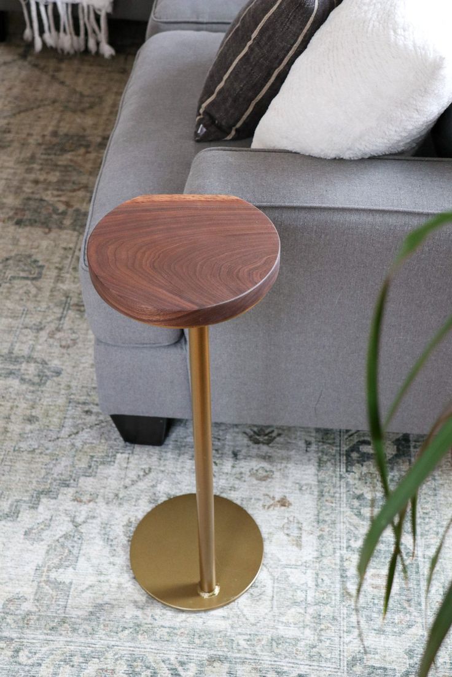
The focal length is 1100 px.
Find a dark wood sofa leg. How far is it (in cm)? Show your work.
Pixel: (142, 429)
Edges: (113, 422), (166, 434)
Apparent size = √((166 − 113)² + (434 − 422)²) = 54 px
Actual size ≈ 10.1 cm
Distance = focal length × actual size ÷ apparent size = 1100 × 10.1 ÷ 54 = 205.7 cm
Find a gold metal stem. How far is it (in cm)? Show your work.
Pixel: (202, 455)
Edges: (198, 327), (209, 593)
Apparent size = √((209 − 198)² + (593 − 327)²) = 266 px
Actual size ≈ 40.5 cm
Distance = focal length × actual size ÷ apparent size = 1100 × 40.5 ÷ 266 = 167.5 cm
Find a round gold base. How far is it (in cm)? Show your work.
Pixel: (182, 553)
Edges: (130, 555), (263, 550)
Apparent size = √((263 − 130)² + (555 − 550)²) = 133 px
Actual size ≈ 22.9 cm
Distance = focal length × actual size ÷ apparent size = 1100 × 22.9 ÷ 133 = 189.4 cm
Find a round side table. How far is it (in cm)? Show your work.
Pixel: (192, 297)
Edges: (182, 195), (199, 608)
Apparent size = √((199 − 182)² + (608 − 195)²) = 413 px
Actual size ≈ 59.0 cm
Distance = focal length × actual size ÷ apparent size = 1100 × 59.0 ÷ 413 = 157.1 cm
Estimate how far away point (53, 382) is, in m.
2.188
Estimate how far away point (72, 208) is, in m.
2.641
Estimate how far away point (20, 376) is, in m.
2.198
